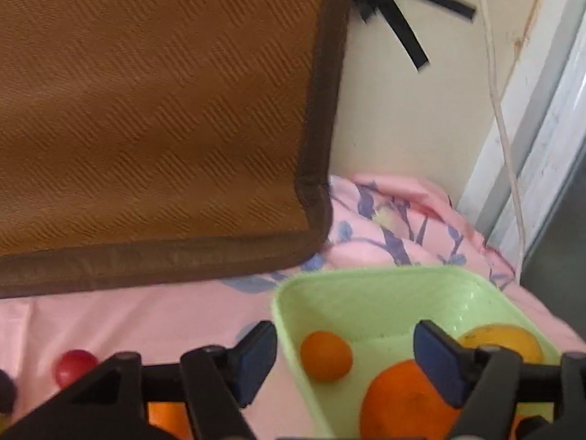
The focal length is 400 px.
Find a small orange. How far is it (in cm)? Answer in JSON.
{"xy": [326, 356], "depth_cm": 22.1}
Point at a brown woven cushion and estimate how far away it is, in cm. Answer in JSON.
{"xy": [129, 84], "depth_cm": 24.8}
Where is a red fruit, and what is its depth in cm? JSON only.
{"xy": [73, 366], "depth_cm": 15.6}
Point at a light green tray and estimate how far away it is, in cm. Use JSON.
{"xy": [384, 291], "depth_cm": 26.4}
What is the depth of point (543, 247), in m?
0.466
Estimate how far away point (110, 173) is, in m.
0.276
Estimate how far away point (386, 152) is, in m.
0.439
